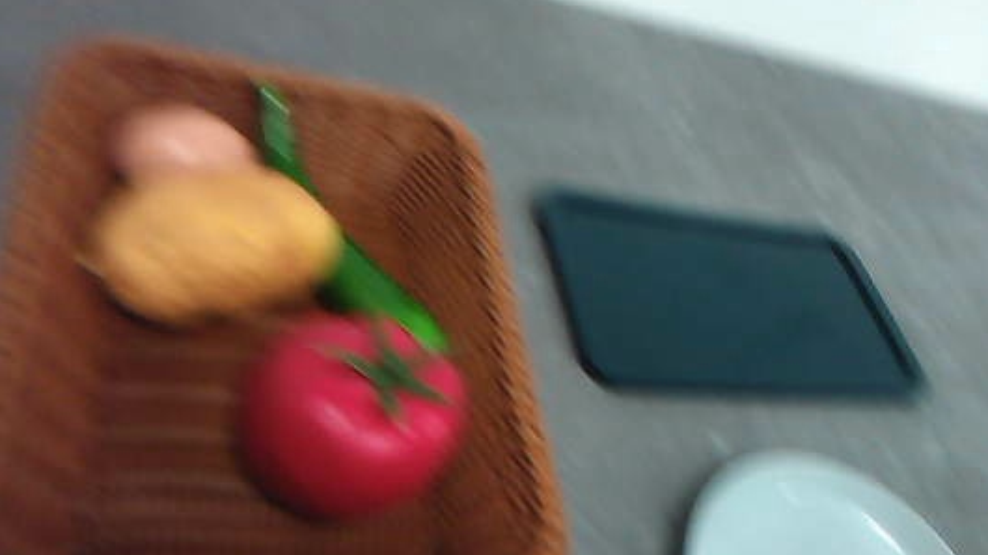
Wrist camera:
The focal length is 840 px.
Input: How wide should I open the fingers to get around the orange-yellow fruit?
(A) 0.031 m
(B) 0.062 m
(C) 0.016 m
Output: B
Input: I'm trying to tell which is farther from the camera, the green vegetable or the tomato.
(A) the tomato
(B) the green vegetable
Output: B
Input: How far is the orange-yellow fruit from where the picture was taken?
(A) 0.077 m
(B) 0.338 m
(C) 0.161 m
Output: B
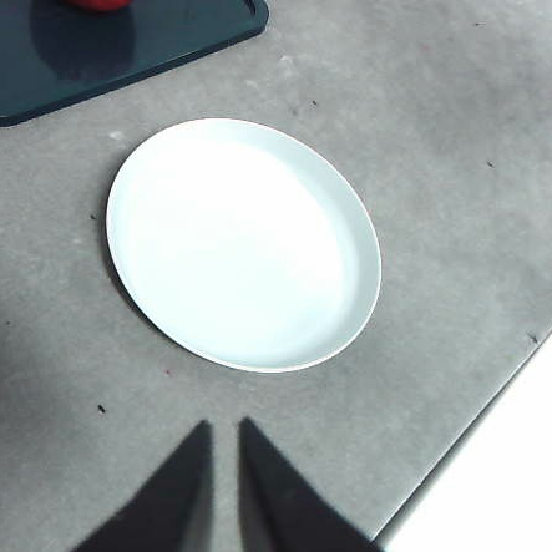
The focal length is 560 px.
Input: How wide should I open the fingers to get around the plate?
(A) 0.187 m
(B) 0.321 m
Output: A
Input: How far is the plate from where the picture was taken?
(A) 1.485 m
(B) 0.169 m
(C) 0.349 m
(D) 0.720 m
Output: C
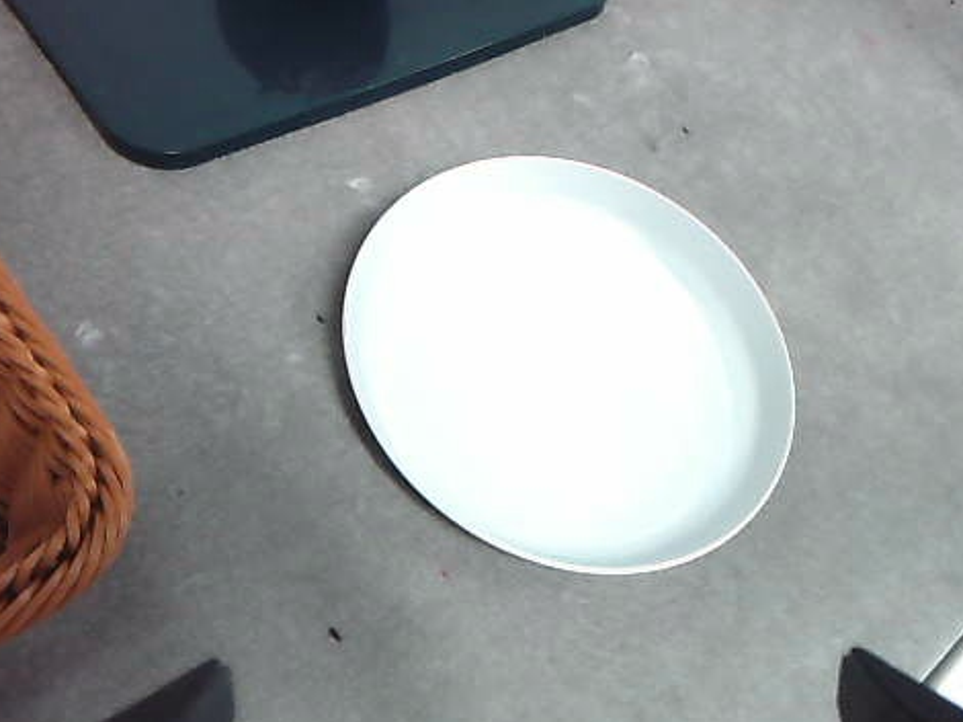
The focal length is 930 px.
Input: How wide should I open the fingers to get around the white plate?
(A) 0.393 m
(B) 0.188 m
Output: B
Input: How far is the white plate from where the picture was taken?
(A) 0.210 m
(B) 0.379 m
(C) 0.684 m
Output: B
